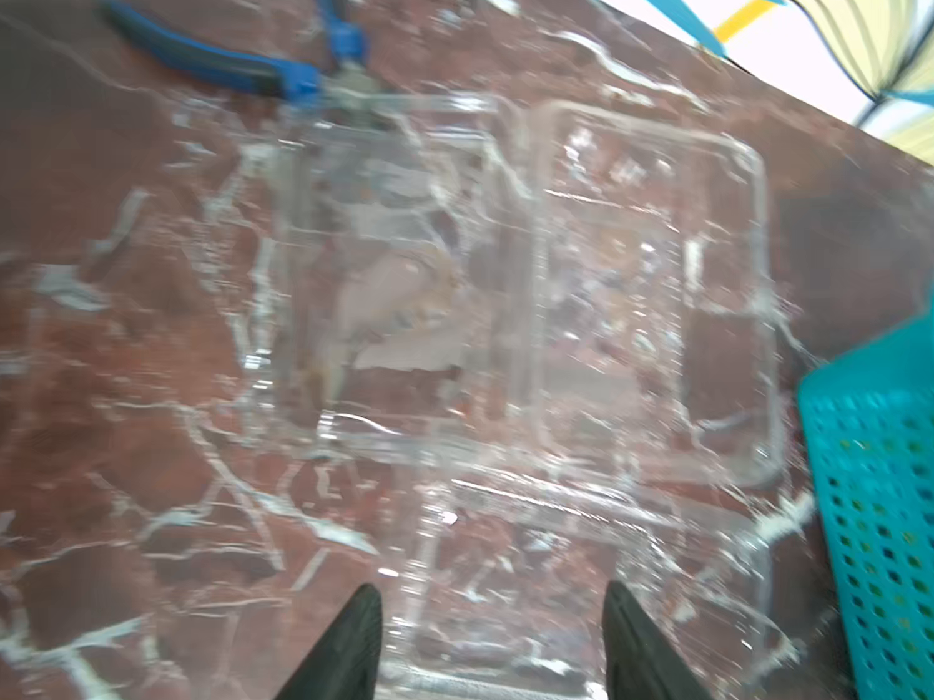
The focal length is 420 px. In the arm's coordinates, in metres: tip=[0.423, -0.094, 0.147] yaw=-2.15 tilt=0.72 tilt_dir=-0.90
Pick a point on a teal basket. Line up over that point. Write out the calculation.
Teal basket: pixel (909, 408)
Going straight down, the gripper lands at: (422, 519)
Error right in the picture ≈ 0.227 m
Error up in the picture ≈ 0.051 m
Picture right, in the arm's axes = (cos(yaw), sin(yaw)) = (cos(-2.15), sin(-2.15)) = (-0.547, -0.837)
Picture up, in the arm's axes = (-sin(yaw), cos(yaw)) = (0.837, -0.547)
Move = error right * picture right + error up * picture up = 0.227 * (-0.547, -0.837) + 0.051 * (0.837, -0.547) = (-0.081, -0.218) m
Target = tip + move = (0.423, -0.094) + (-0.081, -0.218) = (0.342, -0.312) m
Length of the move = sqrt((-0.081)^2 + (-0.218)^2) = 0.233 m
Lined up before the move (within 0.02 m)? 0.233 >= 0.02, so no
